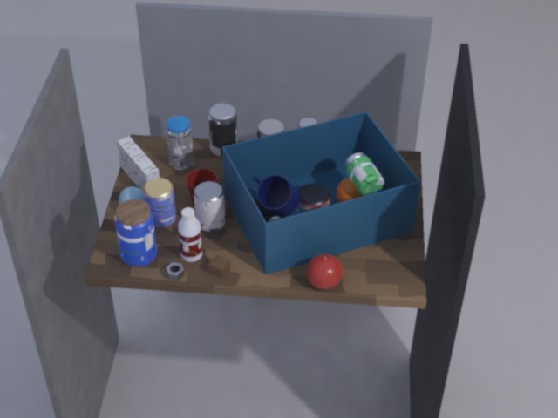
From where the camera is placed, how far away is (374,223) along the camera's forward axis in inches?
89.38

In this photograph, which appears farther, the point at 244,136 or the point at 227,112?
the point at 244,136

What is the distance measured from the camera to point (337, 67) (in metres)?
2.723

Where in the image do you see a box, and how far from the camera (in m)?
(136, 163), 2.406 m

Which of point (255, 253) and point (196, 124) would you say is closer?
point (255, 253)

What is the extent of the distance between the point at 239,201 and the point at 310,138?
27.1cm

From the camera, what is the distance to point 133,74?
4480 millimetres

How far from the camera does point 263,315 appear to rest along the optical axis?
11.079 ft

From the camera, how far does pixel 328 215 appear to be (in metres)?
2.188

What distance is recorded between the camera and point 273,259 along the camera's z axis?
221.5 cm

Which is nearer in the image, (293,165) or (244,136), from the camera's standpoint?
(293,165)

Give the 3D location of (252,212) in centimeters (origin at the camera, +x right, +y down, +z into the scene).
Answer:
(-6.3, 0.7, 220.8)

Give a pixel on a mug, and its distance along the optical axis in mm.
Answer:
(277, 195), 2319 mm

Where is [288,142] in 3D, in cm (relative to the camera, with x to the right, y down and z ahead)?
(2.4, -17.2, 239.9)

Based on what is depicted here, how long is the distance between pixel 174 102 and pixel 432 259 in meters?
0.917

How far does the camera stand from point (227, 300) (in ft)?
11.247

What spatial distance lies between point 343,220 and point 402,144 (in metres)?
0.752

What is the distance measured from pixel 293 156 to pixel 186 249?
0.401 m

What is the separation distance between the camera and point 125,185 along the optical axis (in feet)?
8.123
